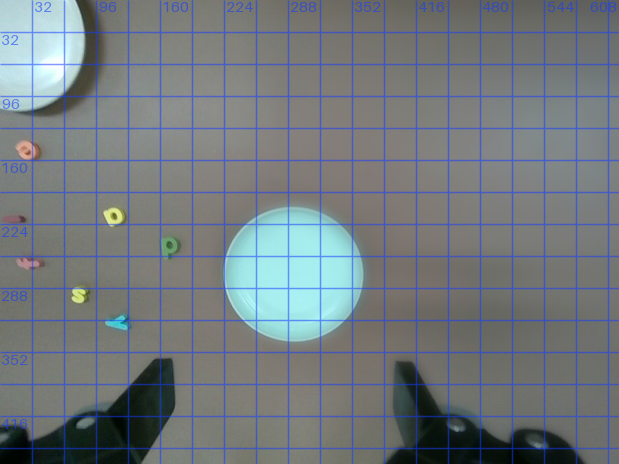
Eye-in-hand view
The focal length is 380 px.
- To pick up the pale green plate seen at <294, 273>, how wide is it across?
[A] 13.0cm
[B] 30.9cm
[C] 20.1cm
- [C]
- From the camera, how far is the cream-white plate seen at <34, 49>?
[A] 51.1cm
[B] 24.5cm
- [A]
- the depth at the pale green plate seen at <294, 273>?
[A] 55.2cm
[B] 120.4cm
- [A]
